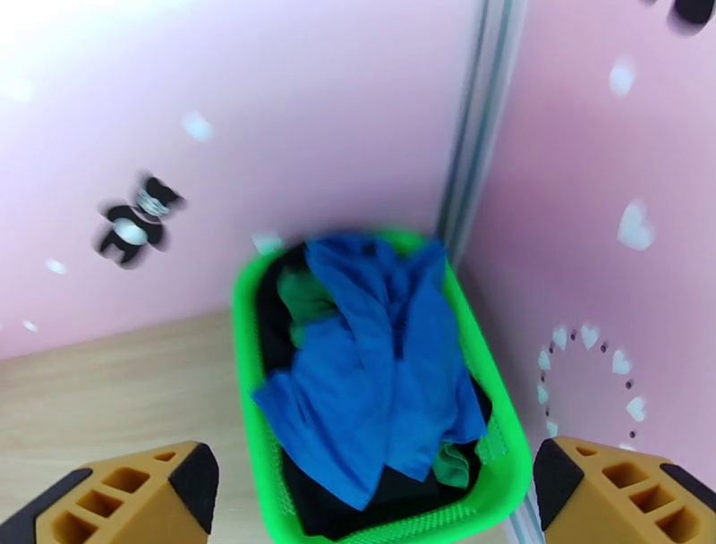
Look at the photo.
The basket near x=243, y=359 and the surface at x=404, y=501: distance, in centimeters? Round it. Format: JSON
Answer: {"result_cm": 22}
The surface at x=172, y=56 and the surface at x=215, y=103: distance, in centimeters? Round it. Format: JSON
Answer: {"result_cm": 7}
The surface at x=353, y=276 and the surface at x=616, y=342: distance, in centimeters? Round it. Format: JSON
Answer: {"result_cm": 27}
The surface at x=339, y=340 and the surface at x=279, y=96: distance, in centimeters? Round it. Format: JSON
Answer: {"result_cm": 24}
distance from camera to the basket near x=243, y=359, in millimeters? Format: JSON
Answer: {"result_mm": 374}
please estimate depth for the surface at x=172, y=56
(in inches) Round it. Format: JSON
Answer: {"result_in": 10}
